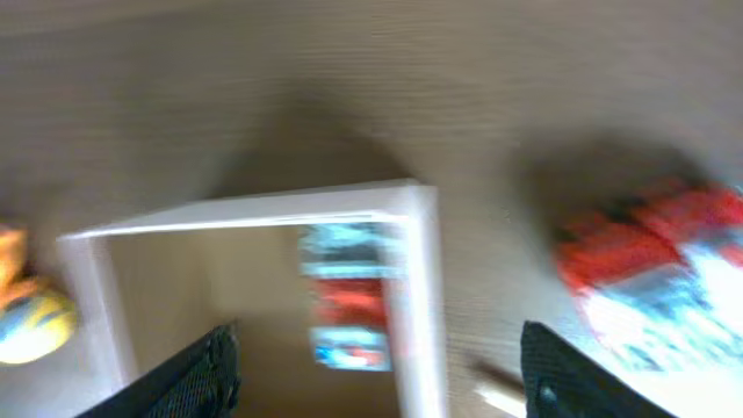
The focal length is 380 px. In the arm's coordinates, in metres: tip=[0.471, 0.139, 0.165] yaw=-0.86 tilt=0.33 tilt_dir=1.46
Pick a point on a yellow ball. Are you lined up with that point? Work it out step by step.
Yellow ball: at (40, 317)
Where the gripper would land: (426, 213)
Error right in the picture ~ -0.335 m
Error up in the picture ~ -0.107 m
Picture right, in the arm's axes = (cos(yaw), sin(yaw)) = (cos(-0.86), sin(-0.86)) = (0.652, -0.758)
Picture up, in the arm's axes = (-sin(yaw), cos(yaw)) = (0.758, 0.652)
Move = error right * picture right + error up * picture up = -0.335 * (0.652, -0.758) + (-0.107) * (0.758, 0.652) = (-0.300, 0.184) m
Goal = tip + move = (0.471, 0.139) + (-0.300, 0.184) = (0.171, 0.323) m
Length of the move = sqrt((-0.300)**2 + 0.184**2) = 0.352 m
Lined up (within 0.02 m)? 0.352 >= 0.02, so no
